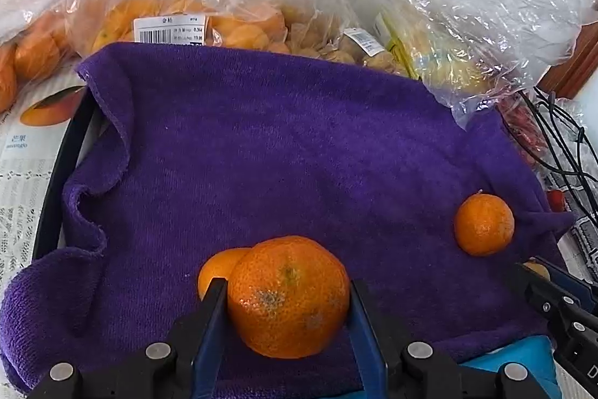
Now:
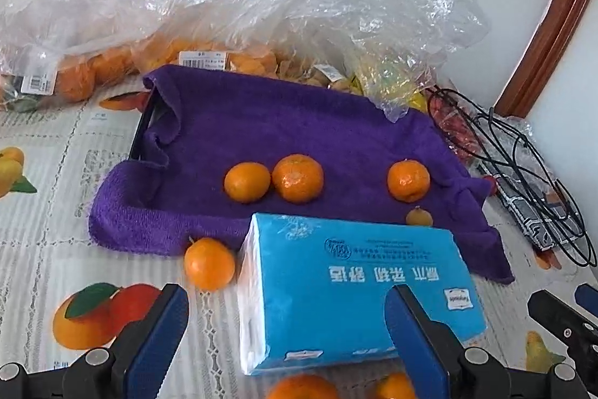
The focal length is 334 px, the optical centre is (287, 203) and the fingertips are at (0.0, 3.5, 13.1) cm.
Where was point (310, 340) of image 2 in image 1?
out of view
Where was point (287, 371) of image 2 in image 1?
out of view
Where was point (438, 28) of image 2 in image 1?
[569, 5]
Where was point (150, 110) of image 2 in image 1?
[79, 130]
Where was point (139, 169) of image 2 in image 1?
[58, 268]
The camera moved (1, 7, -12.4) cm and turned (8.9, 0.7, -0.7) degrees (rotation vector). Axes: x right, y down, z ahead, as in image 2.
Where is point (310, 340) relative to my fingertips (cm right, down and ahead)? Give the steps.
Match in image 1: out of view, so can't triangulate
Depth by eye ≈ 15.2 cm
Right of the camera ≈ 1.1 cm
Down from the camera ≈ 6.6 cm
From the fingertips = (right, down, depth) - fingertips = (1.1, 6.6, 15.2) - (0.0, 3.5, 13.1) = (1.1, 3.1, 2.1) cm
Between the fingers? no
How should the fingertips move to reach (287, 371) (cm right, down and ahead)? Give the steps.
Match in image 1: out of view, so can't triangulate
Depth by eye ≈ 18.7 cm
Right of the camera ≈ 0.0 cm
Down from the camera ≈ 10.3 cm
From the fingertips = (right, down, depth) - fingertips = (0.0, 10.3, 18.7) - (0.0, 3.5, 13.1) = (0.0, 6.8, 5.6) cm
Between the fingers? no
